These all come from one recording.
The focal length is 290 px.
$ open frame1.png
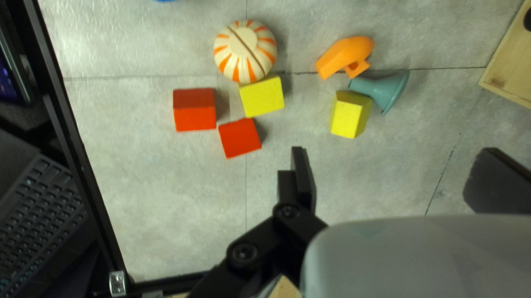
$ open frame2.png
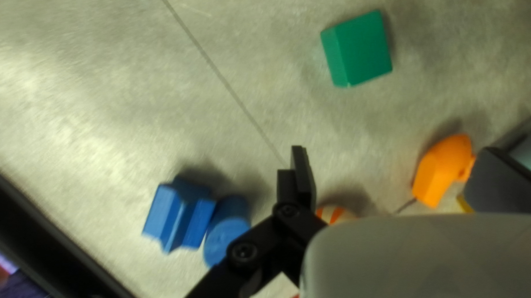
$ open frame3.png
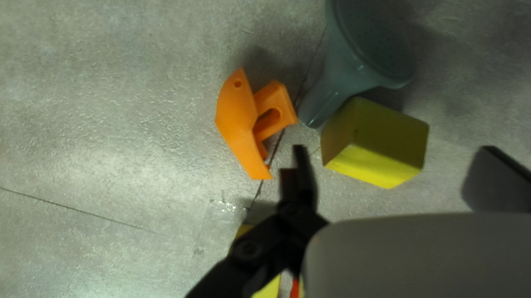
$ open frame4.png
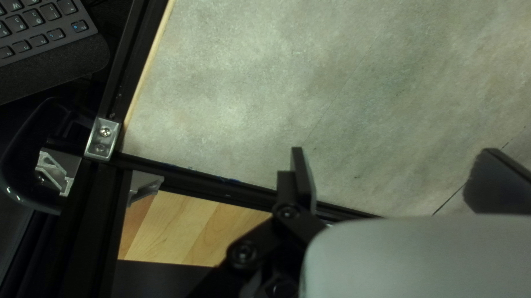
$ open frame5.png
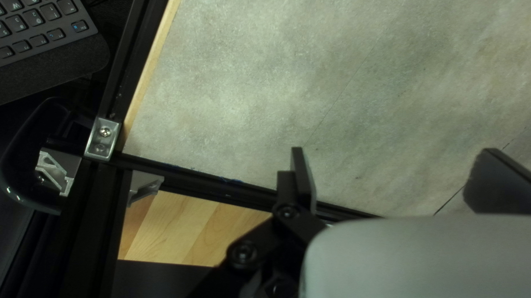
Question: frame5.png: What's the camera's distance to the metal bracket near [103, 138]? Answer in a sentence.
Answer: The depth of the metal bracket near [103, 138] is 248 mm.

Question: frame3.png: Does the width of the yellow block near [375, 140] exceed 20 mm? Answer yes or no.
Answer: Yes.

